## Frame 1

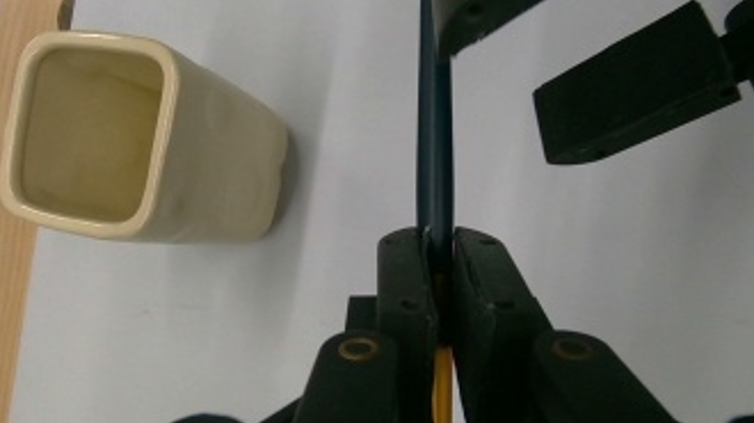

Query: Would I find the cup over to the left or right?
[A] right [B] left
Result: [B] left
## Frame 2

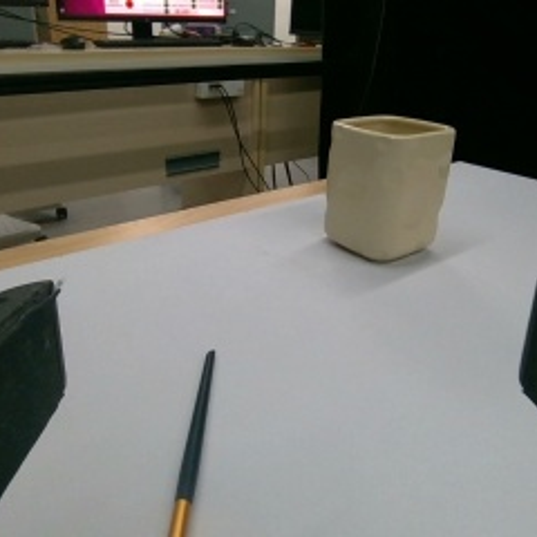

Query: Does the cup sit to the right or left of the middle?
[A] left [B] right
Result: [B] right
